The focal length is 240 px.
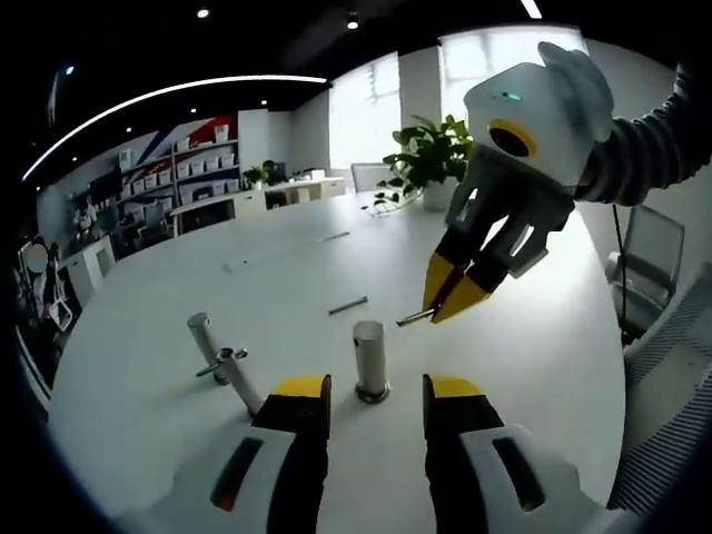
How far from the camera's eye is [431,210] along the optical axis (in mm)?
791

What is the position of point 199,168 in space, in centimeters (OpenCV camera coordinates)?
(-329.4, -200.6, 334.9)

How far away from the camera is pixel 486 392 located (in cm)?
15.5

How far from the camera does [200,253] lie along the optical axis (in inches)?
19.29

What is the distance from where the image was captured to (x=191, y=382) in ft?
0.518

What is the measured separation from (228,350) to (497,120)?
0.191 meters

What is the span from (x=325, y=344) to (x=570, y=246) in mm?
649

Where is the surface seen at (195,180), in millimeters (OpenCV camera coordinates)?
(-3423, -1793, 3420)

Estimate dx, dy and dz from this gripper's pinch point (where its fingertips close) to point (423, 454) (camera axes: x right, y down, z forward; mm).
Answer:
(30, 58, 1)

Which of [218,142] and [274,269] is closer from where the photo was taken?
[274,269]

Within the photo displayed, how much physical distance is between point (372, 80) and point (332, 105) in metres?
1.087

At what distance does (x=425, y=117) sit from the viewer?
230.2 cm

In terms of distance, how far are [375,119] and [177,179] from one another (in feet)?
12.446

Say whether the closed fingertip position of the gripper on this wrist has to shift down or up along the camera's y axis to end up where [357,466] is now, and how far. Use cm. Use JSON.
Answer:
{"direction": "down", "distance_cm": 6.2}

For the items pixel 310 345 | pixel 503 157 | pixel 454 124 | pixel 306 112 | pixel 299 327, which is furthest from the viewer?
pixel 306 112

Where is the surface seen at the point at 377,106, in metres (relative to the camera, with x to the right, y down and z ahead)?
(0.103, -2.487, 2.906)

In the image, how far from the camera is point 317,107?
381.8 cm

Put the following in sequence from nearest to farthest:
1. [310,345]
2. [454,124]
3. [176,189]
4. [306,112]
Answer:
[310,345]
[454,124]
[176,189]
[306,112]

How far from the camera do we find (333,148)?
3.900 meters

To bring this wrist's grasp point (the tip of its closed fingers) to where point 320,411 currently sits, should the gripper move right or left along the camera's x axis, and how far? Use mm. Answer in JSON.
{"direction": "left", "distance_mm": 21}

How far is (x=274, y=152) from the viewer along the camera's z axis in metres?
4.427

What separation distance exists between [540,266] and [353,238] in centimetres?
39.4

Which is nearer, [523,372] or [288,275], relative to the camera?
[523,372]

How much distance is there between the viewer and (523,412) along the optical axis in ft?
0.426

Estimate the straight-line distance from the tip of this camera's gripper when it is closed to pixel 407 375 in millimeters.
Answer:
76

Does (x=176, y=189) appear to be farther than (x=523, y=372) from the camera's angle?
Yes

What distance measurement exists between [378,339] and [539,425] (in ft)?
0.471
